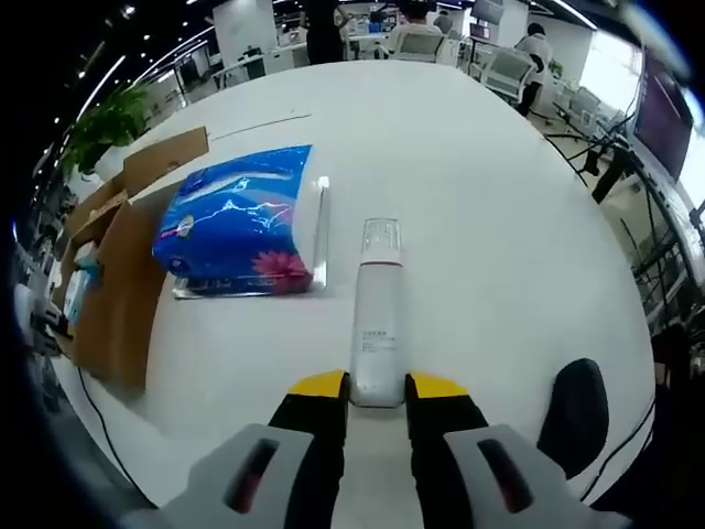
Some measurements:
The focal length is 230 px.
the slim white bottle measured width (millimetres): 25
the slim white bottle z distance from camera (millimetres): 110
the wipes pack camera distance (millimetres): 122
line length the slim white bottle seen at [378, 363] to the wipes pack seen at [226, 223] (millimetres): 121
